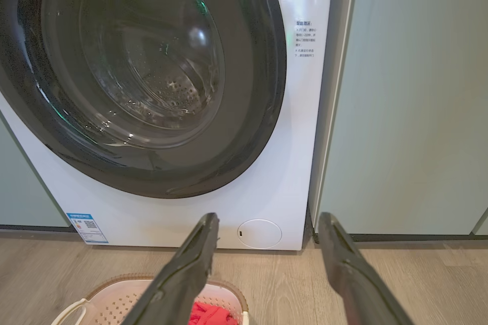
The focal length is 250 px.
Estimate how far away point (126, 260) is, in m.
0.671
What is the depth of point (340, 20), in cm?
36.7
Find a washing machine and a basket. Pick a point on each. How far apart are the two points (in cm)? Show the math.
Washing machine: at (156, 91), depth ≈ 44.5 cm
Basket: at (102, 308), depth ≈ 43.7 cm
Gap in the image plane ≈ 40.3 cm
Depth gap = 44.5 - 43.7 = 0.8 cm
Total distance = √(gap in the image plane² + depth gap²) = √(40.3² + 0.8²) = 40.3 cm
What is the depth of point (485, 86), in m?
0.423
